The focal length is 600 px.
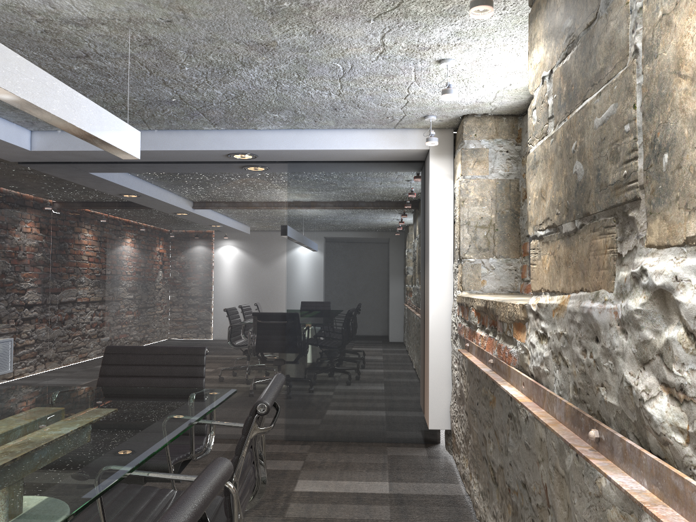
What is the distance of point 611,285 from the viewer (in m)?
1.26

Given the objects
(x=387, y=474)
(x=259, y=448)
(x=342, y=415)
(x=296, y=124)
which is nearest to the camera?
(x=259, y=448)

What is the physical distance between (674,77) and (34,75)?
160 centimetres

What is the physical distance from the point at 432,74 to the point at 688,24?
2.06 meters

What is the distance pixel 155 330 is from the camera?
441cm

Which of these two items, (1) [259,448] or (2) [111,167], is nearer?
(1) [259,448]

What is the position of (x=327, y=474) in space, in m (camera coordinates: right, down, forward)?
(-0.12, 1.26, 3.56)

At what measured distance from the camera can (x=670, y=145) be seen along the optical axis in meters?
1.01

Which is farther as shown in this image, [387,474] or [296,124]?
[296,124]

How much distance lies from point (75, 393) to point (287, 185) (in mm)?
2417

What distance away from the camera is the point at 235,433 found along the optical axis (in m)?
4.36

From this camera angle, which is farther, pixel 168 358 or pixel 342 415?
pixel 342 415

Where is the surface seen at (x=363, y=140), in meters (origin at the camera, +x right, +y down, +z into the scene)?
(0.10, -0.80, 3.97)

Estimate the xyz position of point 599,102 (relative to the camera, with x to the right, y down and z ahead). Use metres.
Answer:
(0.55, -0.35, 1.32)

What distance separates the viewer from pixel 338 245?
14.2 ft

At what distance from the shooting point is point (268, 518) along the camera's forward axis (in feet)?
9.47

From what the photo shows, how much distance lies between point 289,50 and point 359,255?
6.33ft

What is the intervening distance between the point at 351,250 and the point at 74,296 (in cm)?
208

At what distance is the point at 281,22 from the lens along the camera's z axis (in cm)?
236

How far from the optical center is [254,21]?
92.6 inches

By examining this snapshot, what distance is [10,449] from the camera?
4.95ft

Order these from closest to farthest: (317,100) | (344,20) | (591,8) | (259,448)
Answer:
1. (591,8)
2. (259,448)
3. (344,20)
4. (317,100)

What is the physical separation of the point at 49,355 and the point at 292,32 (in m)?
3.24
